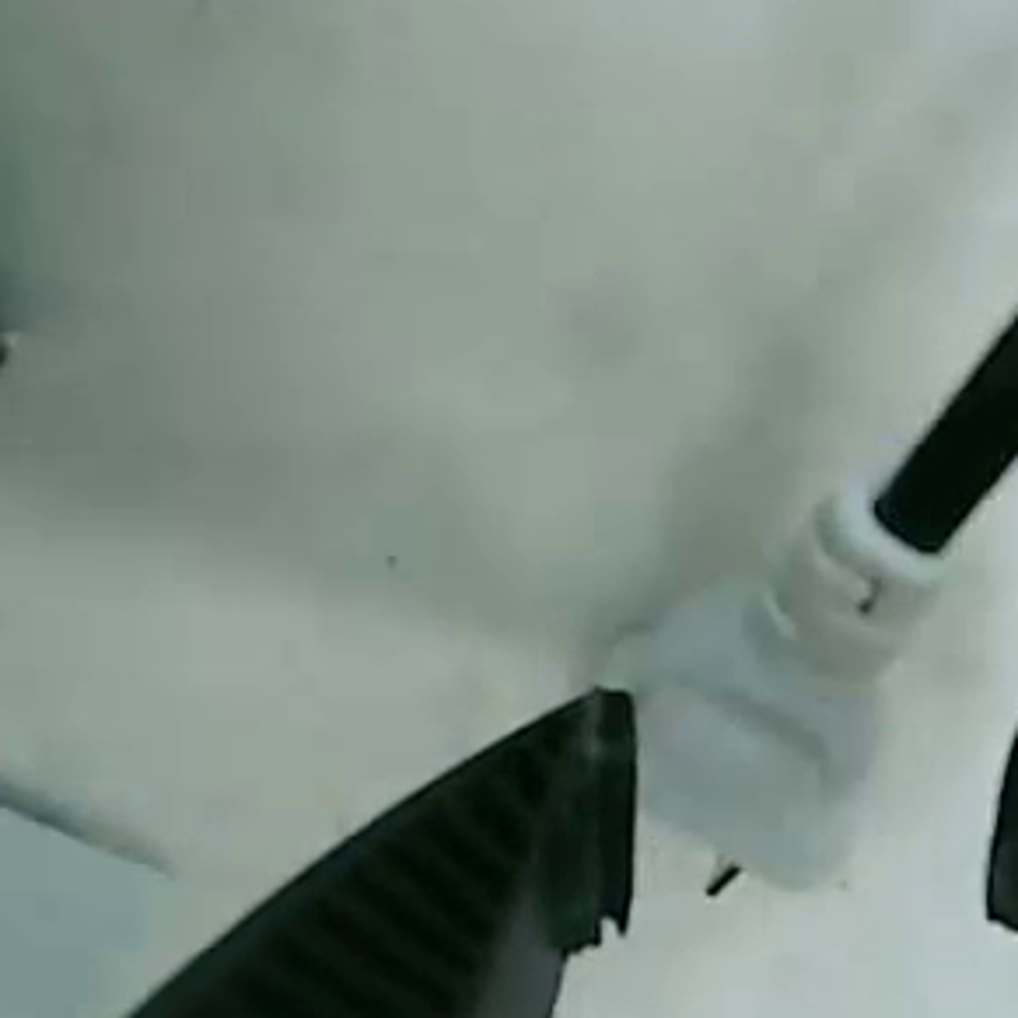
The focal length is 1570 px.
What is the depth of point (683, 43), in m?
0.097
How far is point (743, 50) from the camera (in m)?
0.098
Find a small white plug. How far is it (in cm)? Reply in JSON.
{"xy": [757, 676], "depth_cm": 12.5}
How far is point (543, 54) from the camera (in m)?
0.098
